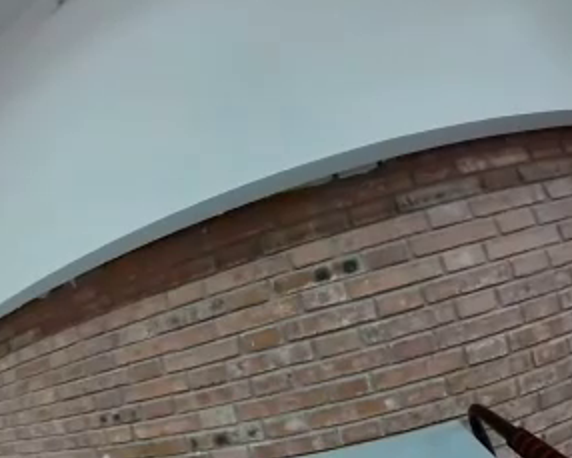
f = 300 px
closer to viewer the spot at (x=71, y=345) vs the spot at (x=393, y=423):
spot at (x=393, y=423)
far object the spot at (x=337, y=427) vs the spot at (x=89, y=173):
spot at (x=89, y=173)
measured depth of the spot at (x=129, y=395) (mm):
736
the spot at (x=43, y=175) depth from viewpoint (mm):
847
sensor-to-spot at (x=59, y=153) distance (mm):
852
